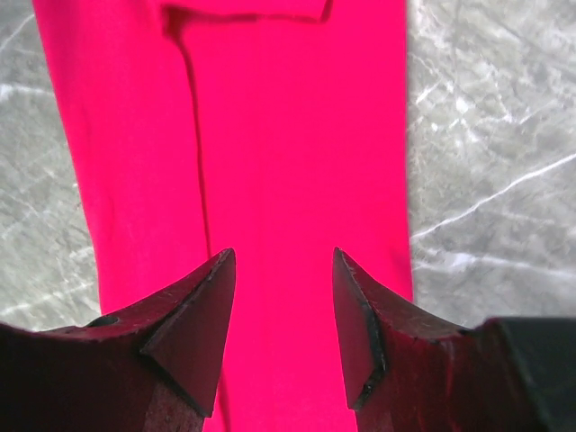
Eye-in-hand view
Find the left/right offset of the pink shirt seen at [240, 125] relative to the tips of the gripper. Answer in centimetres. 3.3 cm left
How far ahead of your fingertips is the pink shirt seen at [240, 125], counting only the way the gripper faces? Answer in centimetres. about 11.9 cm
